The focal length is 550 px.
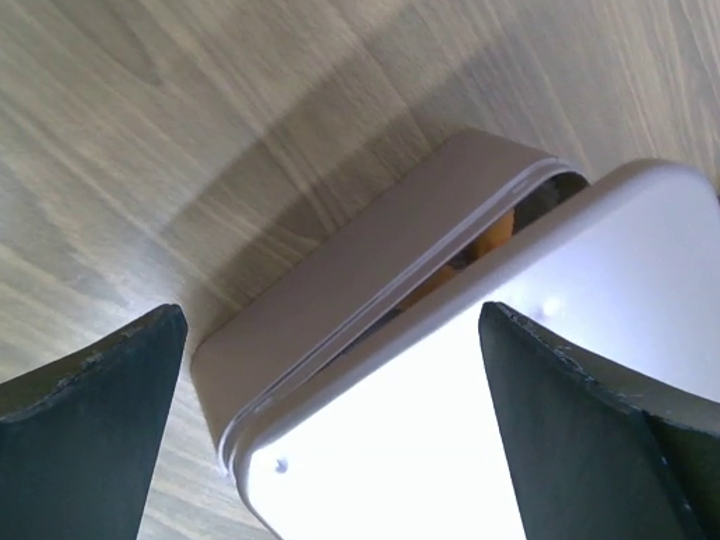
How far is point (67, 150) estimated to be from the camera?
7.19 inches

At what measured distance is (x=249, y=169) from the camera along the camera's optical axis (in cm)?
21.5

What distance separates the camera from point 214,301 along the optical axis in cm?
23.4

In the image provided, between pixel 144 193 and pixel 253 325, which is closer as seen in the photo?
pixel 144 193

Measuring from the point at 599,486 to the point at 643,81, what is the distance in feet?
0.896

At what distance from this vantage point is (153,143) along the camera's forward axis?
19.5cm

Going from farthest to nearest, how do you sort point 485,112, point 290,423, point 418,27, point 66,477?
1. point 485,112
2. point 418,27
3. point 290,423
4. point 66,477

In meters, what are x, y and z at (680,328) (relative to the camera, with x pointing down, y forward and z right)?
(0.019, 0.184, 0.106)

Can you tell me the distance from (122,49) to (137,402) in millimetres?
124

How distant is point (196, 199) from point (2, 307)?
81 millimetres

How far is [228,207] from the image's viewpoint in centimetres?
21.8

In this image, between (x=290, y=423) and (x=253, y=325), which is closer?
(x=290, y=423)

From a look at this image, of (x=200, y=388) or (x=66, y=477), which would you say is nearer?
(x=66, y=477)

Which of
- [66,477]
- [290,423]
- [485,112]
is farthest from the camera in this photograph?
[485,112]

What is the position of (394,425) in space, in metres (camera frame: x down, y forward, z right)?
(0.048, 0.172, 0.011)

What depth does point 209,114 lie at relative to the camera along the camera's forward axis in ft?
0.653

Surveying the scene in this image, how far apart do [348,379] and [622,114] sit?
0.753 ft

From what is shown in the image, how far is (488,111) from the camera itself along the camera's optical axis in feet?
0.840

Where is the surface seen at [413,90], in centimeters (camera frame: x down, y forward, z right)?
(-7.7, 23.4, 2.3)

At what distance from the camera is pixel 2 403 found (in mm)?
82

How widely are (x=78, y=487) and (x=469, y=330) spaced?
11.2 centimetres

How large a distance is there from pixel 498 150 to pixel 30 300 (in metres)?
0.194

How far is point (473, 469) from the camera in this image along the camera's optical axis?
188 millimetres
